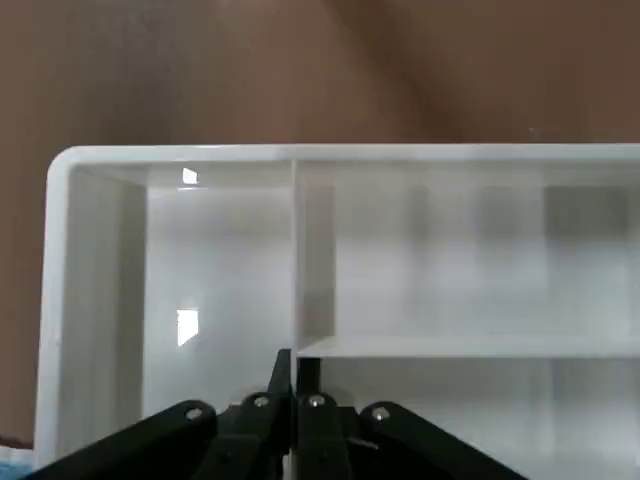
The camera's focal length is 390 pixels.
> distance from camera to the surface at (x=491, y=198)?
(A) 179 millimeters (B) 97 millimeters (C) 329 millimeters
(A)
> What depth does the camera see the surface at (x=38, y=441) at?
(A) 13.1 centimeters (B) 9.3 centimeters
(A)
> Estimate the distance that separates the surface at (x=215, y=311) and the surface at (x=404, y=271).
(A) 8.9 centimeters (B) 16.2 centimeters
(A)
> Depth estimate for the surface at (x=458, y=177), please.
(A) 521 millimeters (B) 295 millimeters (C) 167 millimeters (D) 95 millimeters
(C)
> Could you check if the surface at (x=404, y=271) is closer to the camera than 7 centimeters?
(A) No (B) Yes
(A)
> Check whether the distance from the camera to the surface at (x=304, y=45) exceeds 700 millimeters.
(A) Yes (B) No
(B)
